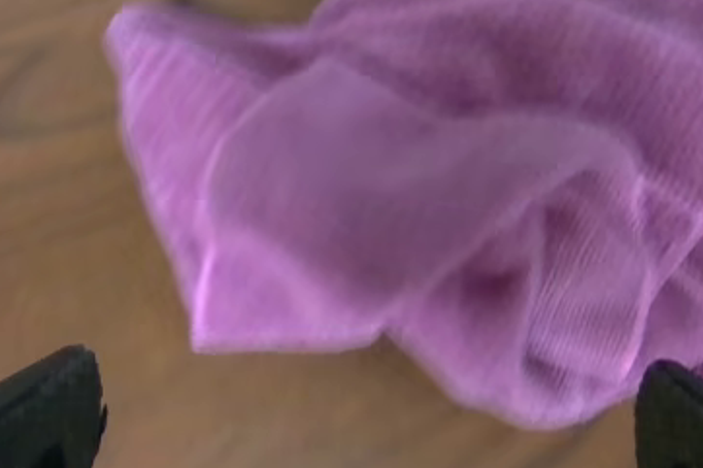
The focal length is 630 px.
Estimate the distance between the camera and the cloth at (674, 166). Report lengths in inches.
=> 8.4
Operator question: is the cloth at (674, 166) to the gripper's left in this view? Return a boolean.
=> False
